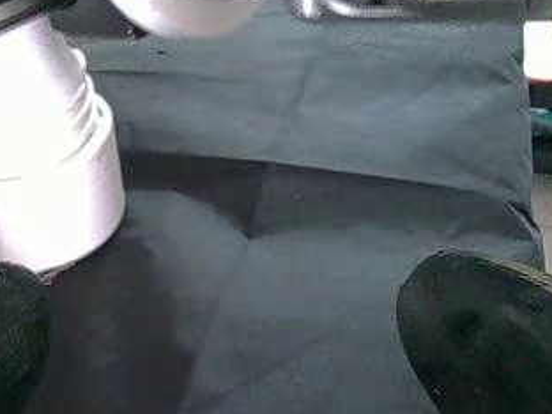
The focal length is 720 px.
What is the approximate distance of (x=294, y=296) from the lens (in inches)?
8.32

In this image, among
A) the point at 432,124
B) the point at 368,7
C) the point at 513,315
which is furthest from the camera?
the point at 432,124

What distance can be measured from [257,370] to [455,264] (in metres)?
0.105

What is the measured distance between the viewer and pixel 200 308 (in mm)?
210

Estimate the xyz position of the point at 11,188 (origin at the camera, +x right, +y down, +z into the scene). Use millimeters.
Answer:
(-74, -6, 196)

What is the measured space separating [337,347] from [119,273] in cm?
7.3

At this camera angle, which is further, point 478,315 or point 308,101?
point 308,101

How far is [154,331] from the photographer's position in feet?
0.668

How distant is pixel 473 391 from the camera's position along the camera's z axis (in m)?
0.085

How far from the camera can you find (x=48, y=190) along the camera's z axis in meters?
0.201

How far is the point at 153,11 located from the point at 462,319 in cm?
7.8

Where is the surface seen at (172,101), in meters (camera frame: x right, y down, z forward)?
(-0.044, -0.045, 0.308)

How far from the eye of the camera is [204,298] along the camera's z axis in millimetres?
213

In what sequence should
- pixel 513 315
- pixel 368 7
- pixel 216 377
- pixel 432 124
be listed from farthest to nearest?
pixel 432 124, pixel 216 377, pixel 368 7, pixel 513 315

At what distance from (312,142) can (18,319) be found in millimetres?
201

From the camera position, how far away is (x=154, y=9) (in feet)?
0.428

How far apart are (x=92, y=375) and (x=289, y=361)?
5.3cm

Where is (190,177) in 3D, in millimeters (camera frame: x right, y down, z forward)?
(-31, -11, 263)

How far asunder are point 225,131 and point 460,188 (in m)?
0.091

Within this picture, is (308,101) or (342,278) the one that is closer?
(342,278)

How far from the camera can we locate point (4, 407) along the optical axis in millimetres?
77

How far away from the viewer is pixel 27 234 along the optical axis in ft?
0.673
